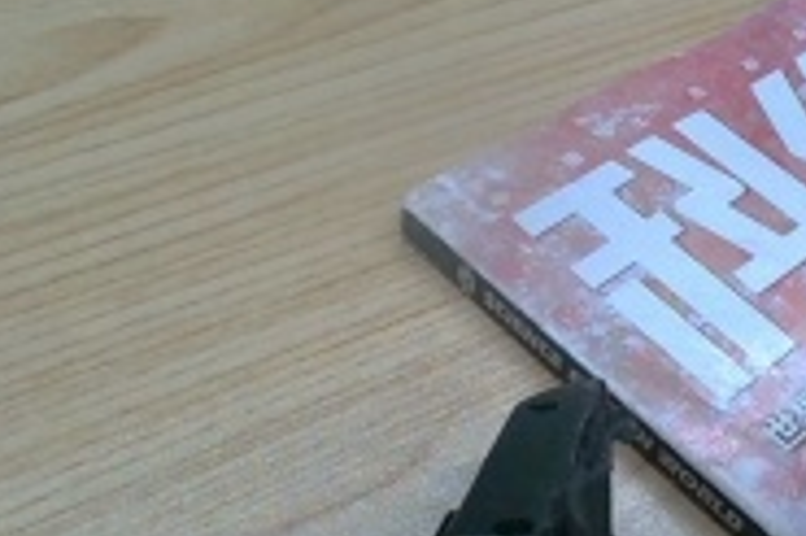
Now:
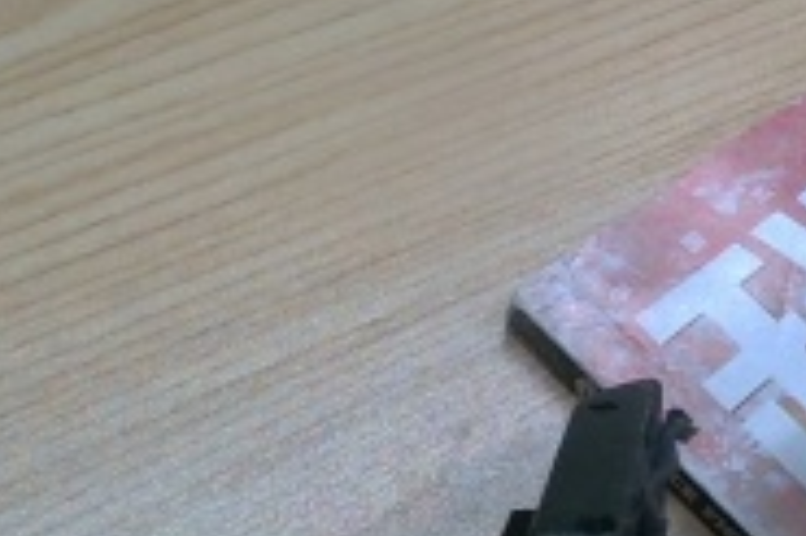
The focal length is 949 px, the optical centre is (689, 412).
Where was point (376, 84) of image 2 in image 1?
[377, 126]
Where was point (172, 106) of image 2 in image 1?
[188, 144]
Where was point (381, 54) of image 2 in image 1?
[382, 101]
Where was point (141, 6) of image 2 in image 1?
[167, 65]
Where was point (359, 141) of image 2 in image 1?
[358, 171]
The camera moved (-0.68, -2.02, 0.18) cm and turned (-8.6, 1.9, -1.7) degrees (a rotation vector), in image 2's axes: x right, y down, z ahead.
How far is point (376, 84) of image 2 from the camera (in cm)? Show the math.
Same point in image 1: (377, 126)
Lens distortion: small
Corrected for the turn = (377, 126) rotated by (8.6, -1.9, 1.7) degrees = (333, -53)
Shift in y = -53 − 84 = -137 px
Pixels from centre = -53 − 412 = -465 px
Depth = (focal length × move down − pixels from centre × move ahead) / shift = (949 × (-2.02) − (-465) × 0.18) / (-137) = (-1916.98 − (-83.7)) / (-137) = -1833.28 / (-137) = 13.4 cm
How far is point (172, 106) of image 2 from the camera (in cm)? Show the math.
Same point in image 1: (188, 144)
Lens distortion: small
Corrected for the turn = (188, 144) rotated by (8.6, -1.9, 1.7) degrees = (127, -42)
Shift in y = -42 − 106 = -148 px
Pixels from centre = -42 − 412 = -454 px
Depth = (focal length × move down − pixels from centre × move ahead) / shift = (949 × (-2.02) − (-454) × 0.18) / (-148) = (-1916.98 − (-81.72)) / (-148) = -1835.26 / (-148) = 12.4 cm
